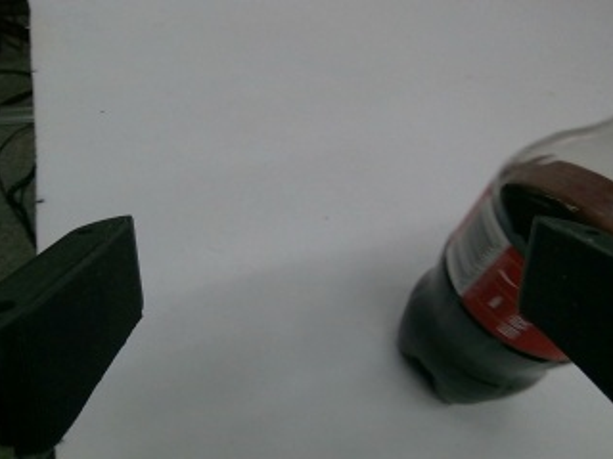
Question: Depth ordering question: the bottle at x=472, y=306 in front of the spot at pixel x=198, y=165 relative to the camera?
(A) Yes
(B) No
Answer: A

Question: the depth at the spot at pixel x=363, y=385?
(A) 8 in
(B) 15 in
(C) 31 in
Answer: A

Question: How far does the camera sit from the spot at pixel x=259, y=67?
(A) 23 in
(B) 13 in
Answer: B

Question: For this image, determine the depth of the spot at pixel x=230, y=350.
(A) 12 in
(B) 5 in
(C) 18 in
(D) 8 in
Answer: D

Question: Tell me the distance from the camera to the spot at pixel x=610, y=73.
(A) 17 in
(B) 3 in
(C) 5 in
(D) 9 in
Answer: A

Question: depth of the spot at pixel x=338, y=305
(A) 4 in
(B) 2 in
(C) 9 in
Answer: C

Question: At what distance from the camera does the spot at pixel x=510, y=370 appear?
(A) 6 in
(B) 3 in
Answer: A

